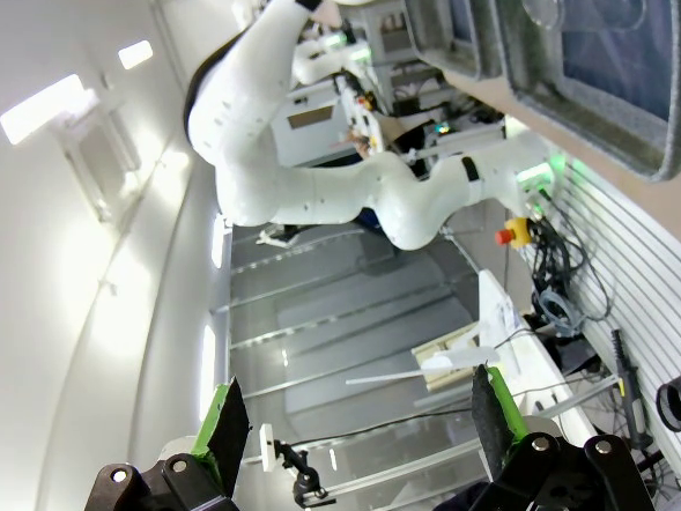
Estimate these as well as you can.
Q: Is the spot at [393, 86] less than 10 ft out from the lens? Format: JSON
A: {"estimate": true}
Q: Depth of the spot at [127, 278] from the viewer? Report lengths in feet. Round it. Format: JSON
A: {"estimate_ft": 9}
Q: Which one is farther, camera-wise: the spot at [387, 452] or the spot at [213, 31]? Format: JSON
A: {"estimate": "spot at [213, 31]"}
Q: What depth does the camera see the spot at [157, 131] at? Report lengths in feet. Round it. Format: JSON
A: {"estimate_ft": 14}
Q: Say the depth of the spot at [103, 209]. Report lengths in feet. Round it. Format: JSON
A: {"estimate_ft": 8}
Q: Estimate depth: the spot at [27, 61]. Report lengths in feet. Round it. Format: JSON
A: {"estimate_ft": 7}
